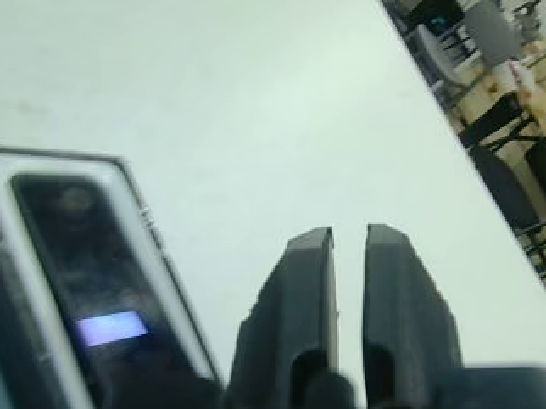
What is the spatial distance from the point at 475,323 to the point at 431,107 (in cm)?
31.3

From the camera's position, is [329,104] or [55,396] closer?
[55,396]

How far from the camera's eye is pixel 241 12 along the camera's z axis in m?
0.368

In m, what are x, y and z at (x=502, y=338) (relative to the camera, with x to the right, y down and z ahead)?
(0.186, 0.108, 0.379)

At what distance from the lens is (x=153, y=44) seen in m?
0.275

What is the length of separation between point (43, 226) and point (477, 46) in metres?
2.759

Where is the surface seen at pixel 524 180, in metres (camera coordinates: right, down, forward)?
(1.247, -0.126, 2.383)

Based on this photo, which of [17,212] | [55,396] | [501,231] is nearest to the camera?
[55,396]

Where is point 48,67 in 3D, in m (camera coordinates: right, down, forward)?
(-0.086, -0.052, 0.217)

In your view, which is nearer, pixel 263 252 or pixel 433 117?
pixel 263 252

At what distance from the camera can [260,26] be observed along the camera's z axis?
378 millimetres

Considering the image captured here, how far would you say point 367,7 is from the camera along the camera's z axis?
0.614 meters

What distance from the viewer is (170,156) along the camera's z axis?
23.5 centimetres

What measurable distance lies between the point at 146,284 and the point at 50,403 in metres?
0.043

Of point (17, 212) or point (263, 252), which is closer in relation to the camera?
point (17, 212)

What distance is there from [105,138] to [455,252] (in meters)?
0.298

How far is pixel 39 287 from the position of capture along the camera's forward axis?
0.445ft

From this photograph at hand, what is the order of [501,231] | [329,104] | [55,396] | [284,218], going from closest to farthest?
[55,396]
[284,218]
[329,104]
[501,231]

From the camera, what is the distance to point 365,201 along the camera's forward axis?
1.131ft

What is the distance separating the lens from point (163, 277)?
0.164 m

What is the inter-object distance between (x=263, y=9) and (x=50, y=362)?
13.11 inches

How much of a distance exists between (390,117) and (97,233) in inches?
14.39

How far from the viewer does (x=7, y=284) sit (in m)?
0.133
